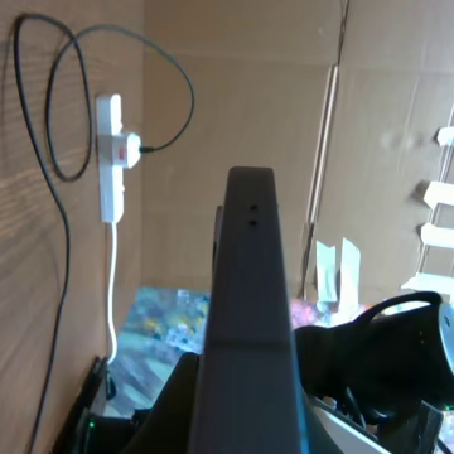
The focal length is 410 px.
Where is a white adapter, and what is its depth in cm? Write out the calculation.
Pixel: (119, 145)
Opposite edges: (116, 95), (122, 214)
Size in the image = sqrt((122 - 116)**2 + (214 - 95)**2) = 119 px
Real size ~ 20.0 cm
Distance from the camera = focal length * real size / size in the image = 410 * 20.0 / 119 = 68.9 cm
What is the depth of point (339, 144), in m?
0.979
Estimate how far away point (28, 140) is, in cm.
40.8
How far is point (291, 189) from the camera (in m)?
1.019
